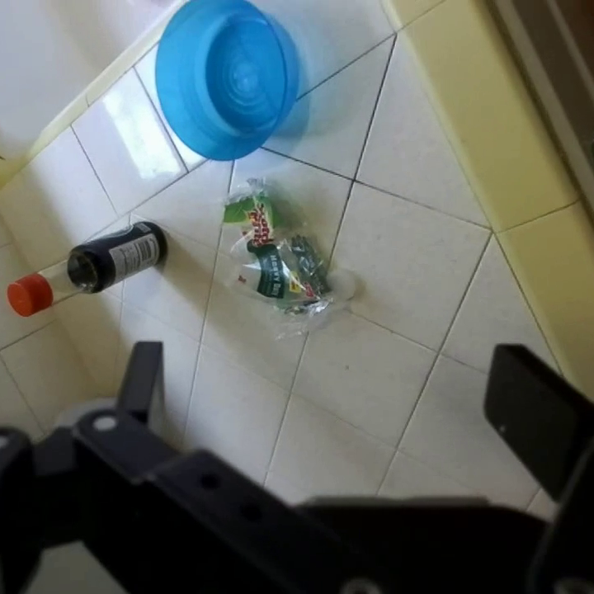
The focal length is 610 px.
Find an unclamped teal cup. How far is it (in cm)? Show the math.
Location: (227, 63)
Opposite edges: (156, 80), (299, 80)
Apparent size = 299 - 156 = 143 px
True size: about 11.4 cm
Distance = focal length * true size / apparent size = 610 * 11.4 / 143 = 48.6 cm
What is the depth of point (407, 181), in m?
0.419
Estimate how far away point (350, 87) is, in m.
0.420
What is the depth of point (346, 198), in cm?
45.3
